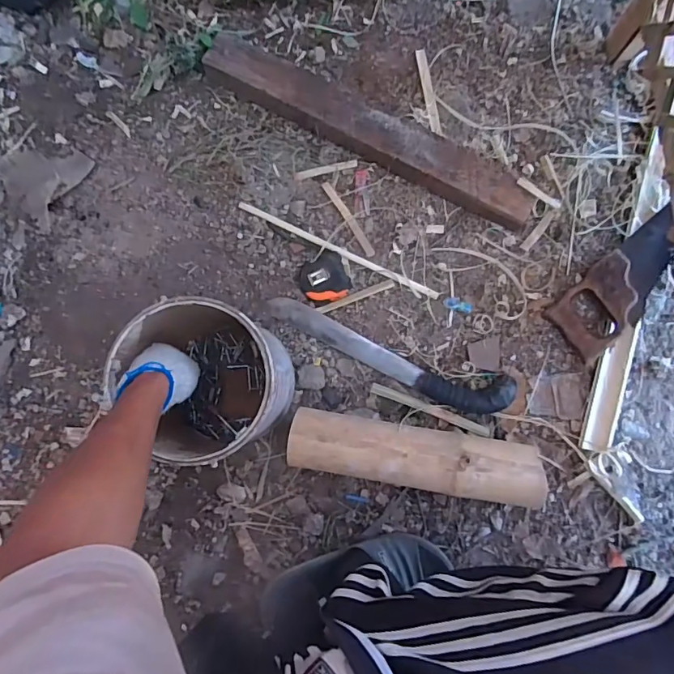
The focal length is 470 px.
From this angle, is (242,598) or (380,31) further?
(380,31)

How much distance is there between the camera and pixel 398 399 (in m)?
0.688

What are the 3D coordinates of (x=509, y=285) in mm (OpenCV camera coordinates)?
(254, -76, 693)

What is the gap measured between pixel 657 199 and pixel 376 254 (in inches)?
15.75

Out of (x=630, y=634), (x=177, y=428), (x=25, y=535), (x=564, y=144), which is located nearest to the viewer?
(x=25, y=535)

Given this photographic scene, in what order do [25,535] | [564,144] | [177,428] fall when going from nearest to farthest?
[25,535] < [177,428] < [564,144]

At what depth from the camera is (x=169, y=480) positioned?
0.686 m

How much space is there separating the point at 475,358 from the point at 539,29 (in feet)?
1.678

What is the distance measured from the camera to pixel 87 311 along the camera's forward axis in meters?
0.702

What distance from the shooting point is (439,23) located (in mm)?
736

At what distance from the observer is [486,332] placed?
0.692m

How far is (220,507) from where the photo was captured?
68.1 centimetres

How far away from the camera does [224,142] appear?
0.718 m

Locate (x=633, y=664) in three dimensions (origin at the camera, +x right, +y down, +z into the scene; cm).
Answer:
(24.9, 27.6, 39.6)

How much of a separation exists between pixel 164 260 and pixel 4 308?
25.1 centimetres

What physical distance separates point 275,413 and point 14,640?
17.62 inches

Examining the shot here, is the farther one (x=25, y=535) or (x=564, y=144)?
(x=564, y=144)

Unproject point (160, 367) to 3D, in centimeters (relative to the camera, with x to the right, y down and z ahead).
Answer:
(-18.2, 3.1, 48.5)

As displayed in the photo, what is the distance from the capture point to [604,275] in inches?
25.93

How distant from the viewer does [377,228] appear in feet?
2.358

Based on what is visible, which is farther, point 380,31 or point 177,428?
point 380,31

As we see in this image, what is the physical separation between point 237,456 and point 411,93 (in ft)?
2.010

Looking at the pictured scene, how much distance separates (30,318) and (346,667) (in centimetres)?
64.7
